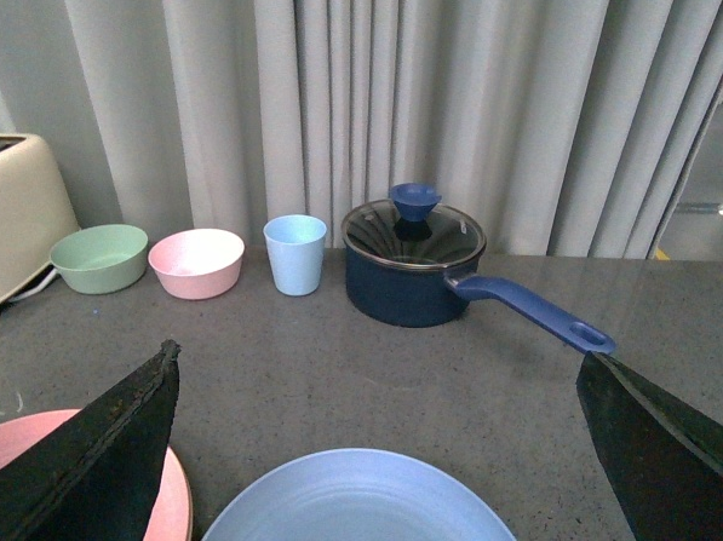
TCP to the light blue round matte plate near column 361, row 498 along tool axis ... 14.5 cm
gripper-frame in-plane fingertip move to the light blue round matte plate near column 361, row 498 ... right: 1.1 cm; down: 26.7 cm
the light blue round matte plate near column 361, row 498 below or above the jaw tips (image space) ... below
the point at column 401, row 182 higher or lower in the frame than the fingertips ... higher
